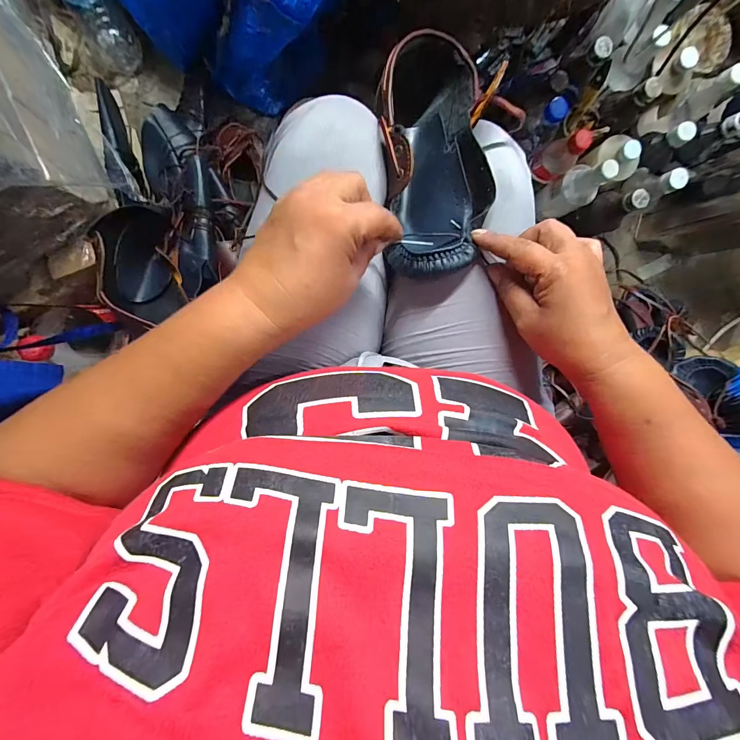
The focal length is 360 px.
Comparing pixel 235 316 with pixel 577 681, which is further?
pixel 235 316

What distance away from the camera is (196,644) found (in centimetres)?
12.0

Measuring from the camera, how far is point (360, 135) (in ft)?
0.99

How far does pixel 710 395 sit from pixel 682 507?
0.45 metres

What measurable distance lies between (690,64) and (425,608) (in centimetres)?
88.2

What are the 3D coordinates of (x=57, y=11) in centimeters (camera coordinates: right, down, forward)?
(-55.3, -63.2, 63.7)

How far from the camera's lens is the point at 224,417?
24.4 centimetres

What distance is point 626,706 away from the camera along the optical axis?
117mm

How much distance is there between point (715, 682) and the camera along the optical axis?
12.4 centimetres

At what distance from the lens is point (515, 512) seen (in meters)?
0.15

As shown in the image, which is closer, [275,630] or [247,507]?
[275,630]

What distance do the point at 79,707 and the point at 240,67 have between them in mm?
812

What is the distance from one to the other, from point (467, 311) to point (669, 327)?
18.75 inches

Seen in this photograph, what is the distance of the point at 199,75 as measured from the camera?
2.065 ft

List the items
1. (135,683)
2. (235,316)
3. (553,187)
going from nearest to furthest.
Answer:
(135,683) → (235,316) → (553,187)

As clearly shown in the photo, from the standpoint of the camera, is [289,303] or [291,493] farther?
[289,303]

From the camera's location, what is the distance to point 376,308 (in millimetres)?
342

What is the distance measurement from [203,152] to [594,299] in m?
0.66

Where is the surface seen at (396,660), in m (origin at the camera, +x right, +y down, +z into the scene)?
(0.009, 0.100, 0.123)

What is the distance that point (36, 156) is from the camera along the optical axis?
0.40 metres

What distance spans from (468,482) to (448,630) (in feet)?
0.18

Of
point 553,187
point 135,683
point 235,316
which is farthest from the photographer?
point 553,187

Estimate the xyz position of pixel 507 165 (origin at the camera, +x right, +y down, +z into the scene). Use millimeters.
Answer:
(118, -175, 308)
